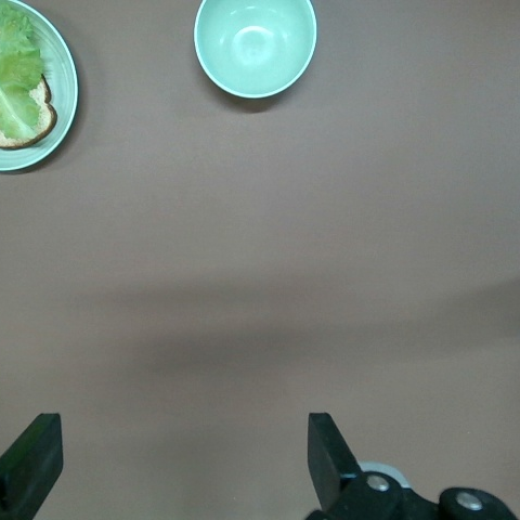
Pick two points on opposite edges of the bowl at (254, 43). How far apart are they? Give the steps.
Physical size ~ 13.3 cm
Edge pixels: (196, 49), (313, 49)
Size in the image = 313 - 196 = 117 px
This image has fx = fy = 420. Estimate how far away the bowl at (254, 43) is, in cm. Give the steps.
Depth = focal length * physical size / size in the image = 420 * 13.3 / 117 = 47.7 cm
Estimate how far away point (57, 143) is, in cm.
51.0
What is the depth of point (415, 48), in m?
0.51
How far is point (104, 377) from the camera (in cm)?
58.6
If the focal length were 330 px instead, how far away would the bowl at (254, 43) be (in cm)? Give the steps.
Depth = focal length * physical size / size in the image = 330 * 13.3 / 117 = 37.5 cm
